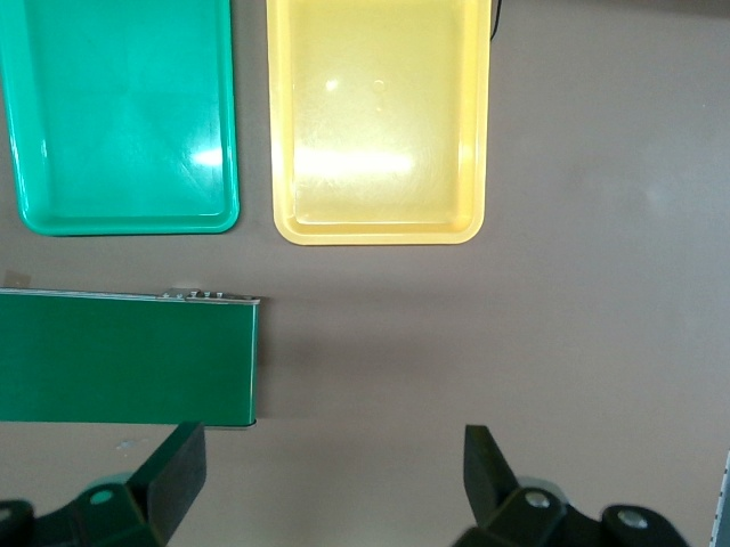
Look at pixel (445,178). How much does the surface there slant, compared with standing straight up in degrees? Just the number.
89
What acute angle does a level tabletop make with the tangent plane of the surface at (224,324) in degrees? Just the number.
2
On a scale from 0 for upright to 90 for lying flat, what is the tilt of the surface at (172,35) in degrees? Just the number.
90
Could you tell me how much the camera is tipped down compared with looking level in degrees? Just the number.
80
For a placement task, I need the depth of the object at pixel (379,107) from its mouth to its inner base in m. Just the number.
0.02
